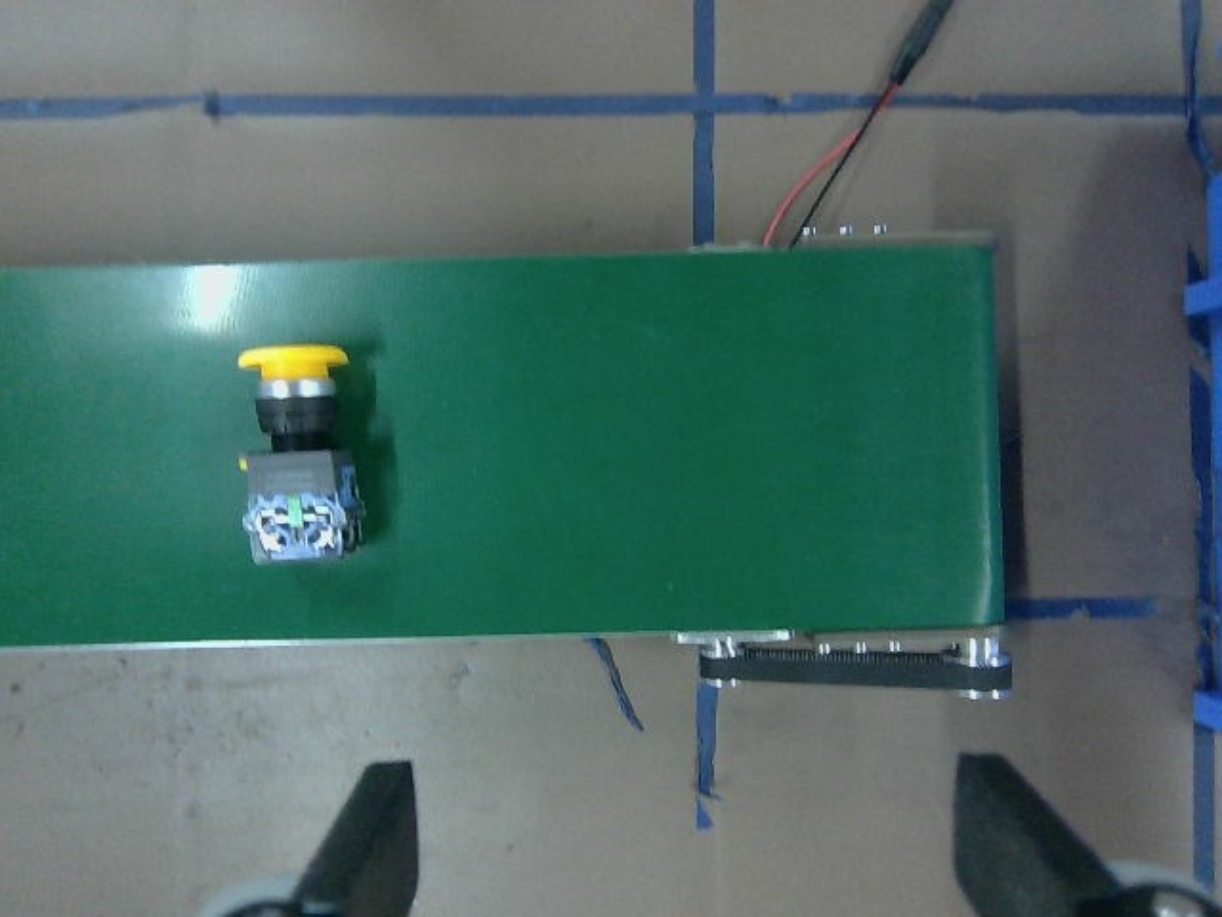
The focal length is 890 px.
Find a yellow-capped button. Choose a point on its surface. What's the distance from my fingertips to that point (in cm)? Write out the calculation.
Where the fingertips would meet: pixel (680, 778), depth ~ 16.0 cm
Yellow-capped button: pixel (294, 362), depth ~ 34.1 cm
Forward = object depth - fingertip depth = 34.1 - 16.0 = 18.1 cm
Right of the fingertips ~ -13.4 cm
Down from the fingertips ~ -9.5 cm
Distance = sqrt(forward**2 + right**2 + down**2) = sqrt(18.1**2 + (-13.4)**2 + (-9.5)**2) = 24.4 cm
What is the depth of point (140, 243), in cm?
42.4
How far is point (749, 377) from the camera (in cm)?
35.5
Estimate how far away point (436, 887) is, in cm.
42.1
